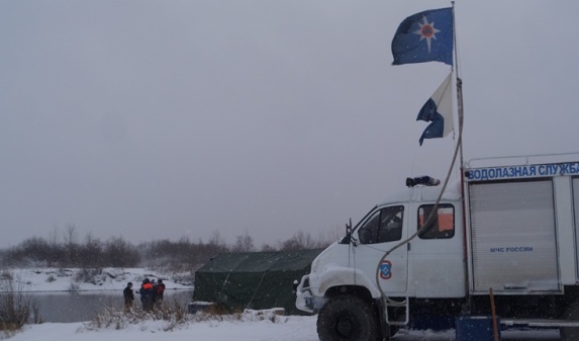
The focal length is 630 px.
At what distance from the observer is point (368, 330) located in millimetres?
11600

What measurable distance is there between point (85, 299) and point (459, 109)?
42510 mm

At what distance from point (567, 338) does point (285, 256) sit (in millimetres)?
16034

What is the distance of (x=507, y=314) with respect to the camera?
11193mm

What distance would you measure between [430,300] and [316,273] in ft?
7.53

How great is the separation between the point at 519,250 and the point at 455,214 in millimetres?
1311

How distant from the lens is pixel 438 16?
12596 millimetres

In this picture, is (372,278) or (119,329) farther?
(119,329)

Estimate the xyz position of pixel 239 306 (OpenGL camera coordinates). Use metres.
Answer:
(-1.96, -5.37, -24.98)

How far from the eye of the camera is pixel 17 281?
65.9 feet

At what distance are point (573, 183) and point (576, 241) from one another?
100 cm

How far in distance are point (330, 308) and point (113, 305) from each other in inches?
479

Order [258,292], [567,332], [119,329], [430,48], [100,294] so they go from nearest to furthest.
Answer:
[567,332], [430,48], [119,329], [258,292], [100,294]

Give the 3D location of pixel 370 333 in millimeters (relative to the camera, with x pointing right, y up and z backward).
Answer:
(1500, -3017, -11583)

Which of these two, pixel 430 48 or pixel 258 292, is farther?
pixel 258 292

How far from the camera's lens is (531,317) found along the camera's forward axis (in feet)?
36.2

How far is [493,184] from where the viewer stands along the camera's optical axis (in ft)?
36.5

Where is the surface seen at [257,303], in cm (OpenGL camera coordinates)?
(-126, -519, -2467)

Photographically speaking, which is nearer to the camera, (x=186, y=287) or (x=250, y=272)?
(x=250, y=272)

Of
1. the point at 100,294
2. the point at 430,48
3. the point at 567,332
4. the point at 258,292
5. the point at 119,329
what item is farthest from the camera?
the point at 100,294

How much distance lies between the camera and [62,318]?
2837cm

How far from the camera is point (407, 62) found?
1279 cm

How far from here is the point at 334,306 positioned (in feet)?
39.3
